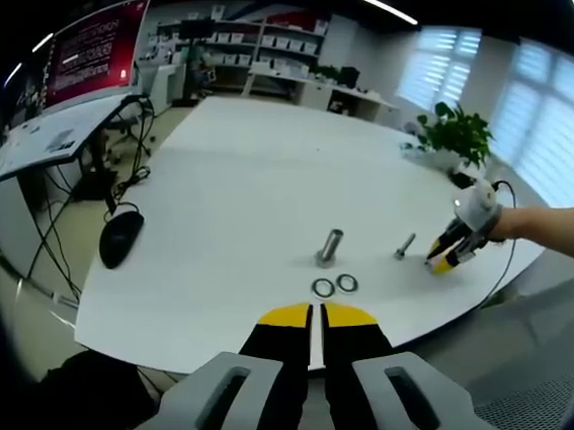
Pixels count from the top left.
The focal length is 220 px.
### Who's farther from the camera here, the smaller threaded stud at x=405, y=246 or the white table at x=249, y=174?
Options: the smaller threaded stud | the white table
the white table

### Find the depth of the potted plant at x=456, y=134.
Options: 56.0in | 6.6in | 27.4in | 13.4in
27.4in

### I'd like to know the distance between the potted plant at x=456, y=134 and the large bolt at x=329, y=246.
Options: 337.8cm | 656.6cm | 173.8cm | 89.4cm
89.4cm

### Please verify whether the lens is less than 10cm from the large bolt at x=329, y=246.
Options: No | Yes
No

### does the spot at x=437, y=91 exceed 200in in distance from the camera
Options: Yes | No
No

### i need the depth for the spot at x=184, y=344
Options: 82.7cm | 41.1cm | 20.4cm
20.4cm

